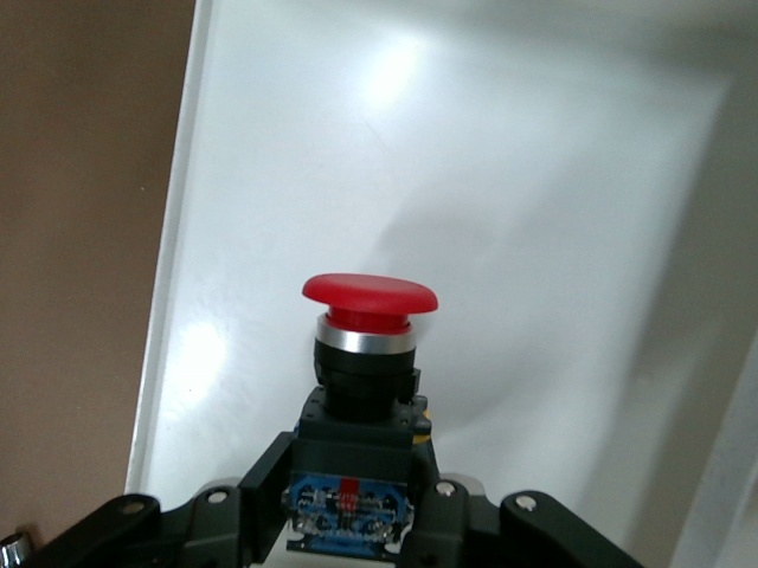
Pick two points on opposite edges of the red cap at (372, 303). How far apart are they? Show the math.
Physical span ≈ 3.6 cm
Endpoints: (308, 297), (432, 310)
Span in pixels = √((432 - 308)² + (310 - 297)²) = 125 px
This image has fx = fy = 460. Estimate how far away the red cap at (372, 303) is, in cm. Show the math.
Depth = focal length × physical span / span in pixels = 460 × 3.6 / 125 = 13.2 cm
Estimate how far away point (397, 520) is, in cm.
12.3
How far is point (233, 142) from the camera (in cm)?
29.2
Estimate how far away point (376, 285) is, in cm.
13.5
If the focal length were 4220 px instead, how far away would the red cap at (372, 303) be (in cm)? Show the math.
Depth = focal length × physical span / span in pixels = 4220 × 3.6 / 125 = 121.5 cm
